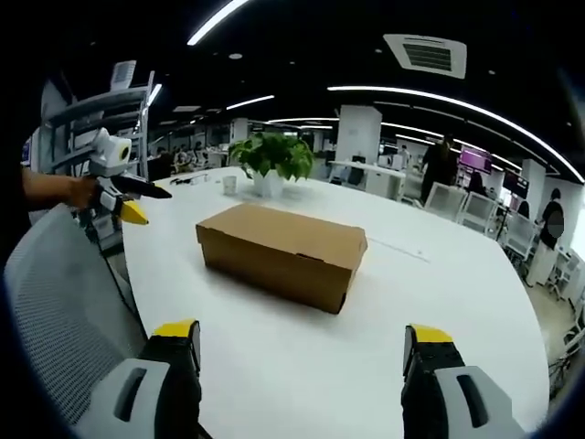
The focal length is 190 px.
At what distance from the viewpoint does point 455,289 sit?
336 mm

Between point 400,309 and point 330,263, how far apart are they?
174 mm

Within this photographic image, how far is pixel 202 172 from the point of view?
4.970 ft

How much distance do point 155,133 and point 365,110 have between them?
652.3cm

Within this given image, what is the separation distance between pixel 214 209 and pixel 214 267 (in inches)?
14.71

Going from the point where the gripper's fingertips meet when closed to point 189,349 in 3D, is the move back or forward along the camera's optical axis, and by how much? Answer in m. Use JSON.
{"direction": "back", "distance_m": 0.058}

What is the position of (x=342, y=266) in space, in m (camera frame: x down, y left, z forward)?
(0.041, -0.054, 0.247)

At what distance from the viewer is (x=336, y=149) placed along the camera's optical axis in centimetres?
538.9

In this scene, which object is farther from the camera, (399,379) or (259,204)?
(259,204)

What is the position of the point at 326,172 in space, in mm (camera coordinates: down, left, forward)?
(-1678, -687, 4965)

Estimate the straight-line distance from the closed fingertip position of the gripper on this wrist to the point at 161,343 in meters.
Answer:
0.102

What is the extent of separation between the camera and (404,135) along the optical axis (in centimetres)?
512.6

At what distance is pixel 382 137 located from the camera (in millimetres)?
5450

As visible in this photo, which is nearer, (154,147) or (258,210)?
(258,210)

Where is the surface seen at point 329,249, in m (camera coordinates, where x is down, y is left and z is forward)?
(0.021, -0.043, 0.287)

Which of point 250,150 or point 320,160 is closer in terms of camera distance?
point 250,150

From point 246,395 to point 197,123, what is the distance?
22.919 feet

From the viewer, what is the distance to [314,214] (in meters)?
0.693

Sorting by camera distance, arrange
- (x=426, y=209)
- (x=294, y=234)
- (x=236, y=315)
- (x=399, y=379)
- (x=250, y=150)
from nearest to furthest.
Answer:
(x=399, y=379) → (x=236, y=315) → (x=294, y=234) → (x=250, y=150) → (x=426, y=209)

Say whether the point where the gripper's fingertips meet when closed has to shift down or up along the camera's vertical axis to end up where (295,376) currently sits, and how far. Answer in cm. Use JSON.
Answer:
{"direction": "down", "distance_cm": 11.5}

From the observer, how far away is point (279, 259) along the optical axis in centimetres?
28.3

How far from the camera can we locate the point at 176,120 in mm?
4468

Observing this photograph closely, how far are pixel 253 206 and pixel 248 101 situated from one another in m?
5.895

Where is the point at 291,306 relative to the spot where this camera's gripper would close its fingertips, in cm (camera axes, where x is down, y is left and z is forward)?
(6.1, 2.7, 17.0)

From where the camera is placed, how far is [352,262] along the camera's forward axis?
0.851 ft

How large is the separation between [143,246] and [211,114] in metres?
6.609

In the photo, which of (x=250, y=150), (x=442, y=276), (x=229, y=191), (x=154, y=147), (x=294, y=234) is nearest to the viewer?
(x=294, y=234)
